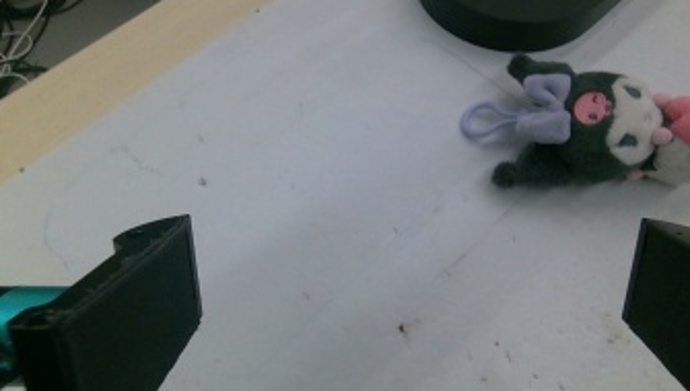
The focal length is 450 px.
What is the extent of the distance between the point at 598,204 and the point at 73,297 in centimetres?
28.3

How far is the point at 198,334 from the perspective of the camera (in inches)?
9.87

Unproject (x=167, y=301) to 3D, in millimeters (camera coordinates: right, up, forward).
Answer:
(-31, -19, 80)

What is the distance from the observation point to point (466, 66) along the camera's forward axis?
31.9 cm

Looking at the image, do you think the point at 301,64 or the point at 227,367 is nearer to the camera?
the point at 227,367

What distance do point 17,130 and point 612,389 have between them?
42.5cm

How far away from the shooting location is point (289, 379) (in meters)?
0.238

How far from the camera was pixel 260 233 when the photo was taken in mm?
274

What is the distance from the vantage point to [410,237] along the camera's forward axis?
10.51 inches

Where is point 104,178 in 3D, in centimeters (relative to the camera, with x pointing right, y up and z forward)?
(-15.6, 1.1, 29.8)

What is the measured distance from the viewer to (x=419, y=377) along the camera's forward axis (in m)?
0.233

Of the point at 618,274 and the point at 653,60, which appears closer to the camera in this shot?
the point at 618,274

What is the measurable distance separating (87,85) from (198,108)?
10.6 centimetres

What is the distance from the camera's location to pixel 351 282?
0.845 ft

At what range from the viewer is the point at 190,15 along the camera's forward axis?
381 mm

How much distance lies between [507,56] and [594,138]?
4.34 inches

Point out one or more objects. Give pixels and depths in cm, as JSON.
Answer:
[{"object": "black tray", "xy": [528, 3], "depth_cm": 30.3}, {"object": "plush toy", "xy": [608, 128], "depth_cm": 23.6}]

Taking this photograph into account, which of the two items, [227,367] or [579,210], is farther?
[579,210]
